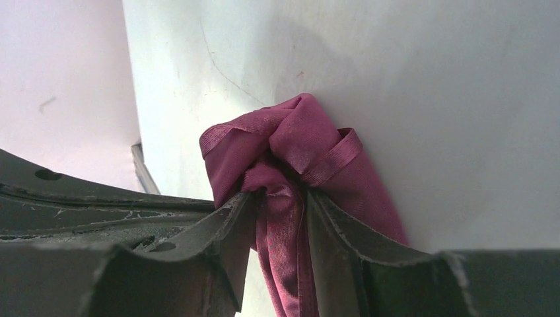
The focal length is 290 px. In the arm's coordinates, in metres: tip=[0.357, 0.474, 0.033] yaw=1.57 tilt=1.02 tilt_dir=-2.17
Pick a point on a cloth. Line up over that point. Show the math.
Cloth: pixel (280, 151)
Spot straight below the gripper: (279, 190)
Error right in the picture ≈ 0.010 m
Error up in the picture ≈ 0.027 m
Picture right, in the arm's axes = (cos(yaw), sin(yaw)) = (cos(1.57), sin(1.57)) = (0.001, 1.000)
Picture up, in the arm's axes = (-sin(yaw), cos(yaw)) = (-1.000, 0.001)
Move = error right × picture right + error up × picture up = 0.010 × (0.001, 1.000) + 0.027 × (-1.000, 0.001) = (-0.027, 0.010) m
Target = tip + move = (0.357, 0.474) + (-0.027, 0.010) = (0.330, 0.484) m
Distance to move = √((-0.027)² + 0.010²) = 0.029 m
Lined up before the move (within 0.02 m)? 0.029 ≥ 0.02, so no
